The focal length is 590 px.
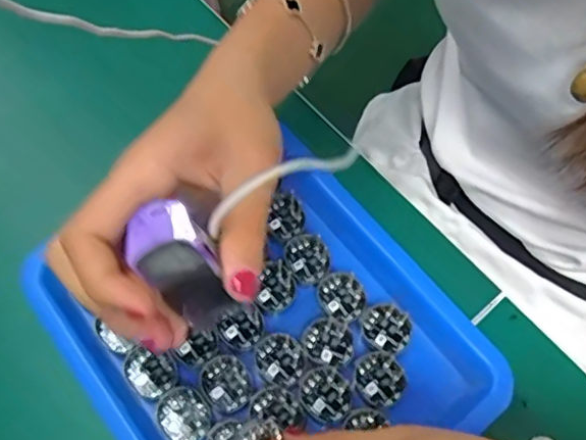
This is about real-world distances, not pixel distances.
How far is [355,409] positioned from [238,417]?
59 millimetres

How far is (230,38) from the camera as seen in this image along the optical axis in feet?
0.971

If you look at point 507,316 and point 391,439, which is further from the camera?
point 507,316

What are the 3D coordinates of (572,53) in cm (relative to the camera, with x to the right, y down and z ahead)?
(10.1, -6.0, 21.4)

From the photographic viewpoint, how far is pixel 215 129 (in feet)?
0.784

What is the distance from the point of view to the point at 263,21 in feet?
0.978

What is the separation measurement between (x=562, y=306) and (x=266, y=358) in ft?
0.585

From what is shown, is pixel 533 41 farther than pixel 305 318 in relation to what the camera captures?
No

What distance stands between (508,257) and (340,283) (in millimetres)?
104

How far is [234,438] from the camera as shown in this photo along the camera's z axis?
297 mm

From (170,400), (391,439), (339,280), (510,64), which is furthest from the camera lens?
(339,280)

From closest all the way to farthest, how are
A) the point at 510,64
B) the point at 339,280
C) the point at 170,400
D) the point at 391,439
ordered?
1. the point at 391,439
2. the point at 510,64
3. the point at 170,400
4. the point at 339,280

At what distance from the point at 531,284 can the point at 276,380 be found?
160 mm

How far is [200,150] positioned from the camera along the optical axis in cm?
23.5

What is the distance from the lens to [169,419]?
29.9 centimetres

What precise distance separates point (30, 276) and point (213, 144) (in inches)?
5.79

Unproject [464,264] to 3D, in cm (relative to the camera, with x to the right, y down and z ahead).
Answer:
(10.2, 2.7, 35.4)

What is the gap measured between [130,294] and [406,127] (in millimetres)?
279

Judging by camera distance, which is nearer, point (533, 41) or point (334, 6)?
point (533, 41)

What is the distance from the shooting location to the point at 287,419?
0.991 ft

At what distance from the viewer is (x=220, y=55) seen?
0.286 meters

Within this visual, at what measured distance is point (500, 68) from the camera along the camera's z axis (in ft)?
0.803

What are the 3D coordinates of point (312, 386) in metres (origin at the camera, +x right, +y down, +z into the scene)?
(0.010, 0.086, 0.310)
